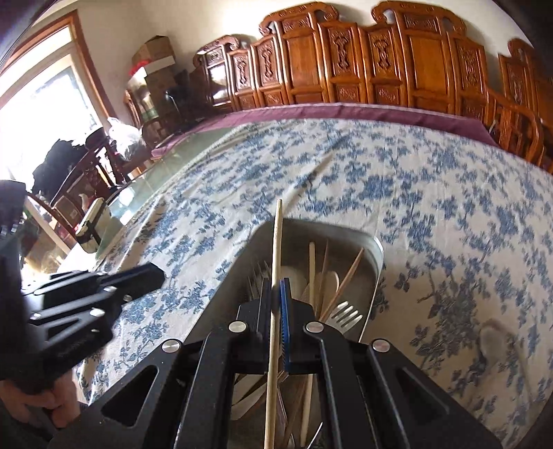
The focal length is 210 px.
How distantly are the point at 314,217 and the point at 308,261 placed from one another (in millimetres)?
79

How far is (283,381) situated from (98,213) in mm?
600

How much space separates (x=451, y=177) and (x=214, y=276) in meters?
0.399

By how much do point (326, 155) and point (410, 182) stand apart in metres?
0.166

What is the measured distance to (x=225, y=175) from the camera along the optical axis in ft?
1.397

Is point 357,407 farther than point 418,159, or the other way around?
point 418,159

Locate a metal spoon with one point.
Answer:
[494, 340]

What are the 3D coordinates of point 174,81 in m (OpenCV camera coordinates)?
(-0.894, -1.343, 1.372)

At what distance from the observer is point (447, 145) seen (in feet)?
1.041

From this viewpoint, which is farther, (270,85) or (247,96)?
(247,96)

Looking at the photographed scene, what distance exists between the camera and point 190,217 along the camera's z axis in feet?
1.172

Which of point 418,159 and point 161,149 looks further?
point 161,149

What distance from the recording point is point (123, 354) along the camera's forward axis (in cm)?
19.7

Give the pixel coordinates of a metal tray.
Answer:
[377,263]

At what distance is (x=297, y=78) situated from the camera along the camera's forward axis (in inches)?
39.91

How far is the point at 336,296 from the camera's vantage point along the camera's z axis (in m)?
0.168

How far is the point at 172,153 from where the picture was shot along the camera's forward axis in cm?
69.0

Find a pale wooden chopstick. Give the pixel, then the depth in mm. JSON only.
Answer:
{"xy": [277, 249], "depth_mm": 143}

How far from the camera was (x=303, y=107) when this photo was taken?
3.280 feet

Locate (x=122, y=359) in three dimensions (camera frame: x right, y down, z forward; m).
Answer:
(-0.205, 0.170, 0.192)
